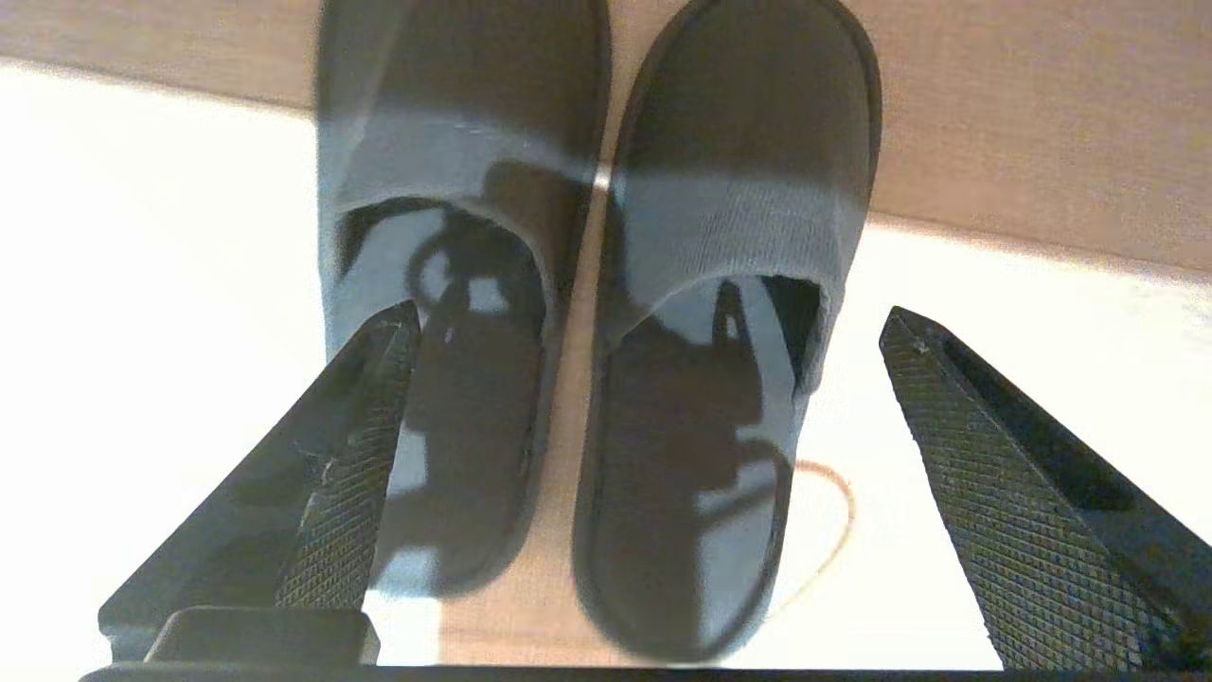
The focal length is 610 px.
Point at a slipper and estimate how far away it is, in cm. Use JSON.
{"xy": [460, 86], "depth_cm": 20.7}
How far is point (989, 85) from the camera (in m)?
0.288
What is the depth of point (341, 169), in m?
0.214
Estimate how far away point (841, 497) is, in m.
0.264
